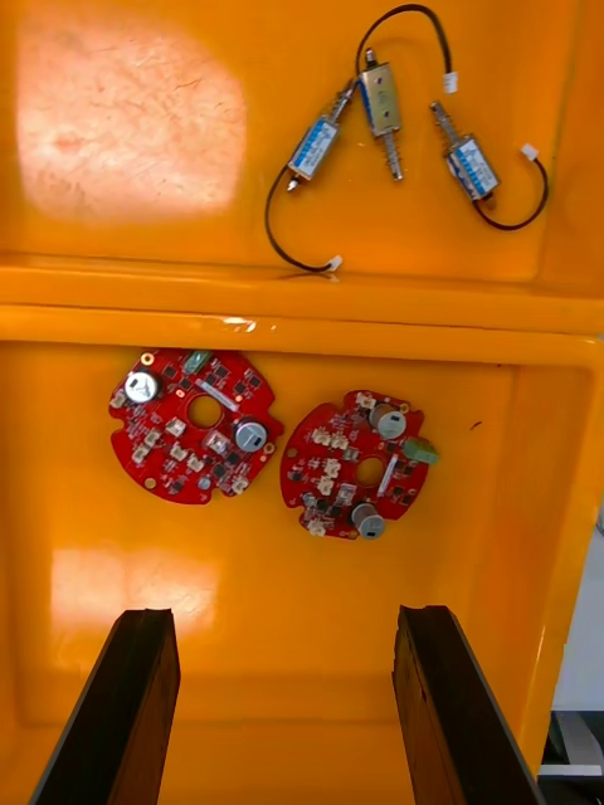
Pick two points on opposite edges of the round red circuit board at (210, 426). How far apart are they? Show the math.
Real size: about 8.8 cm
Endpoints: (123, 426), (282, 426)
Apparent size = 282 - 123 = 159 px
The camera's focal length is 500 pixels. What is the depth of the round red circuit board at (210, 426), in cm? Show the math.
Depth = focal length * real size / apparent size = 500 * 8.8 / 159 = 27.7 cm
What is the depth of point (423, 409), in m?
0.29
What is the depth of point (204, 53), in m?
0.24
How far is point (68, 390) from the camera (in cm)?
27.6
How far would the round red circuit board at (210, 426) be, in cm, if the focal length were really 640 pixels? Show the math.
Depth = focal length * real size / apparent size = 640 * 8.8 / 159 = 35.4 cm
